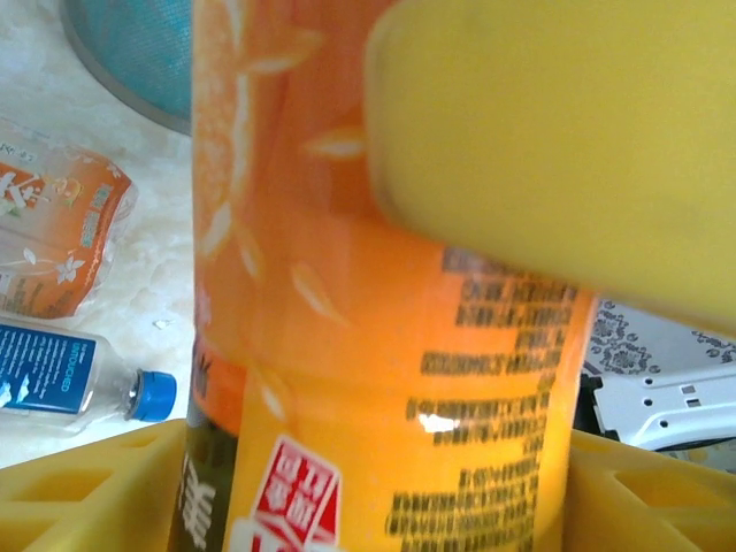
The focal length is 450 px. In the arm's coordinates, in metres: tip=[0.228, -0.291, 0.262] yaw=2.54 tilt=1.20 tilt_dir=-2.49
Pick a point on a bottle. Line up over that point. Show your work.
Bottle: pixel (323, 346)
Going straight down, the gripper lands at: (79, 543)
Offset right in the image: about -0.034 m (measured in the arm's xy plane; from this camera angle, the point appears right of the landing spot)
Offset up in the image: about -0.003 m
Image right, in the arm's axes = (cos(yaw), sin(yaw)) = (cos(2.54), sin(2.54)) = (-0.824, 0.566)
Image up, in the arm's axes = (-sin(yaw), cos(yaw)) = (-0.566, -0.824)
Move = offset right * image right + offset up * image up = -0.034 * (-0.824, 0.566) + (-0.003) * (-0.566, -0.824) = (0.030, -0.017) m
New position = tip + move = (0.228, -0.291) + (0.030, -0.017) = (0.258, -0.308) m
Length of the move = sqrt(0.030^2 + (-0.017)^2) = 0.034 m
Already lined up (within 0.02 m)? 0.034 >= 0.02, so no
